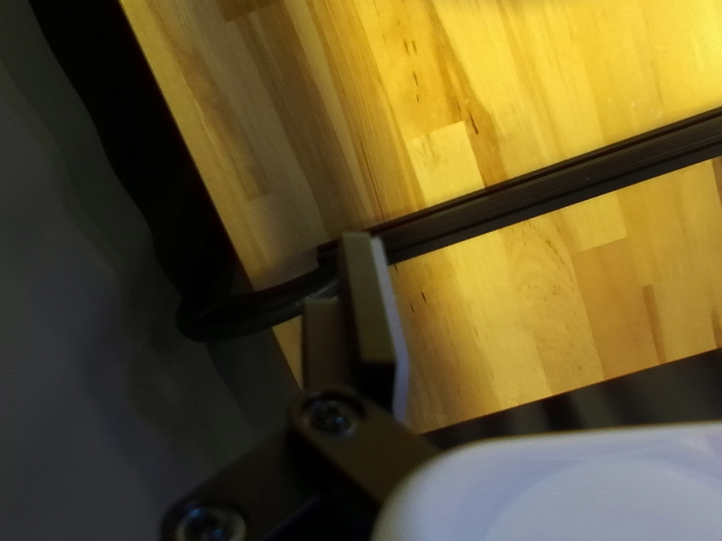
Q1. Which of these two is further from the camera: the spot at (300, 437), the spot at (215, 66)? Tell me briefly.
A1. The spot at (215, 66) lies farther out.

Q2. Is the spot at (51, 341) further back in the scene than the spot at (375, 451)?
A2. Yes

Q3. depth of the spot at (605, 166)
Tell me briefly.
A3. Its depth is about 47.1 centimetres.

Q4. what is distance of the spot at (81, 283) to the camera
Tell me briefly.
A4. The depth is 50.0 centimetres.

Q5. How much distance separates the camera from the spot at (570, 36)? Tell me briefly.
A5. 44.4 centimetres, roughly.

